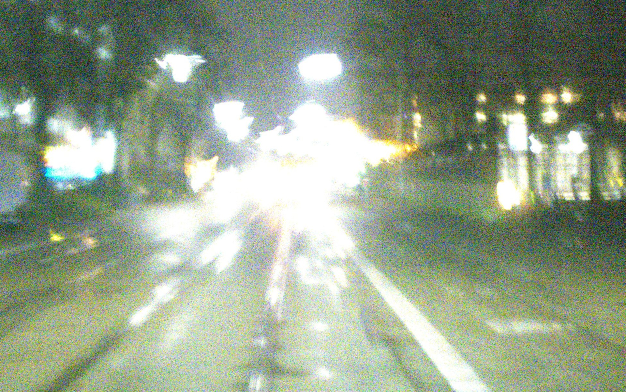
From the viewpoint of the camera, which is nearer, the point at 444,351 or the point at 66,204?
the point at 444,351

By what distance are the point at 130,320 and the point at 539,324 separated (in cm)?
445

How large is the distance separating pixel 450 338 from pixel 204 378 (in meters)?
2.92

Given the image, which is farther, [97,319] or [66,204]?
[66,204]

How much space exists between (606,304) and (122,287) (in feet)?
21.9

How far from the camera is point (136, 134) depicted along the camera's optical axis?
67011mm

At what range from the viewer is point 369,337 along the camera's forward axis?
10.9 m

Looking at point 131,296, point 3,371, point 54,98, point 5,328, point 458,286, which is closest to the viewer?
point 3,371

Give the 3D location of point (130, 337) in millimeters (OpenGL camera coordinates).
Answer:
(-1747, -1392, -10805)

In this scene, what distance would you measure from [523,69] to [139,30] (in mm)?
16237

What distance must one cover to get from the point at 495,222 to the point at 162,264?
17740 mm

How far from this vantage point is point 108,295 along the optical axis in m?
14.8

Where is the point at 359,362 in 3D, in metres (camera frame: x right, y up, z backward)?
(0.40, -1.40, -9.23)

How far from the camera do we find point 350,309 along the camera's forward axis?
13.2m

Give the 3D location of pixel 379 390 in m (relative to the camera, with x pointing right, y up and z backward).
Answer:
(0.50, -1.44, -8.19)

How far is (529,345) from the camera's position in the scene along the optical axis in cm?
1042

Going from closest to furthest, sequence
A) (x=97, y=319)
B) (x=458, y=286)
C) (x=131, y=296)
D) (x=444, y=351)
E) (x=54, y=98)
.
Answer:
(x=444, y=351) → (x=97, y=319) → (x=131, y=296) → (x=458, y=286) → (x=54, y=98)

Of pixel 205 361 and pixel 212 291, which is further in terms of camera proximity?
pixel 212 291

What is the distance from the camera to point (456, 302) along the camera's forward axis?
14.0m

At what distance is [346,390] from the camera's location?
8.15 m

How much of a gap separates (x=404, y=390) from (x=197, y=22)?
4803 cm

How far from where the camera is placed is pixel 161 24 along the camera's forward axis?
47.8m

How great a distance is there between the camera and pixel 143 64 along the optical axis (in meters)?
46.0
